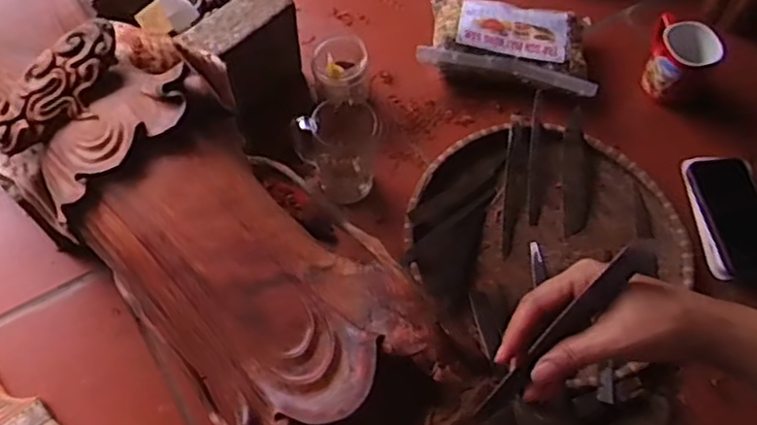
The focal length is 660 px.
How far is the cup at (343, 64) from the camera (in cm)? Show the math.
Opposite edges: (339, 35), (339, 102)
True size ≈ 8.7 cm
Size in the image = 102 - 35 = 67 px
Depth = focal length · true size / size in the image = 660 · 8.7 / 67 = 85.7 cm
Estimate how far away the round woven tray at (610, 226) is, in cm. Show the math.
Opposite edges: (407, 235), (689, 235)
True size ≈ 34.4 cm
Size in the image = 689 - 407 = 282 px
Depth = focal length · true size / size in the image = 660 · 34.4 / 282 = 80.5 cm
